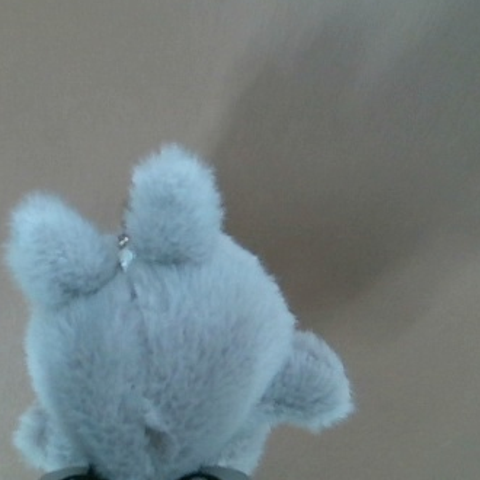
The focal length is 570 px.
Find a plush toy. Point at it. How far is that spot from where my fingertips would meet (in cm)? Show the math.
Where the fingertips would meet: pixel (151, 442), depth ≈ 16.4 cm
Plush toy: pixel (170, 358), depth ≈ 11.9 cm
Forward = object depth − fingertip depth = 11.9 − 16.4 = -4.5 cm
Right of the fingertips ≈ 0.7 cm
Down from the fingertips ≈ -3.4 cm
Straight-line distance = √(forward² + right² + down²) = √((-4.5)² + 0.7² + (-3.4)²) = 5.7 cm
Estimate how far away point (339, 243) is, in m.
0.215
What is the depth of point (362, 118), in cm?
20.3
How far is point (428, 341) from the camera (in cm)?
21.8
